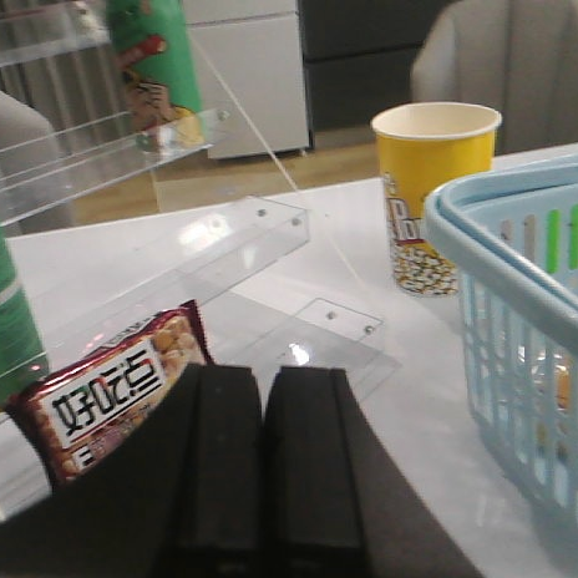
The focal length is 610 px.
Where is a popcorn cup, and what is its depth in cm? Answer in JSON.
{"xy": [432, 143], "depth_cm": 55.5}
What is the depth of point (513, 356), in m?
0.369
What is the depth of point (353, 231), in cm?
81.2
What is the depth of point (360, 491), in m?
0.079
